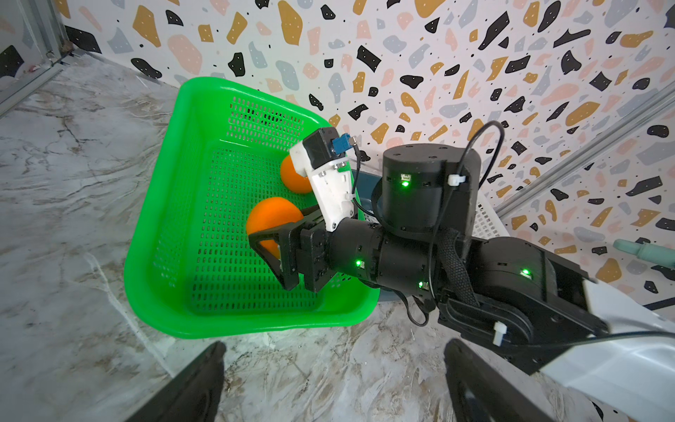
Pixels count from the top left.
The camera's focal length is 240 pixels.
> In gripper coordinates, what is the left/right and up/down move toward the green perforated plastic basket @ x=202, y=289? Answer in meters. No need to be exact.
0.16 m to the left / 0.12 m down
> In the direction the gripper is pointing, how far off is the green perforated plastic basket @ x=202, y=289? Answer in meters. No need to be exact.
0.16 m
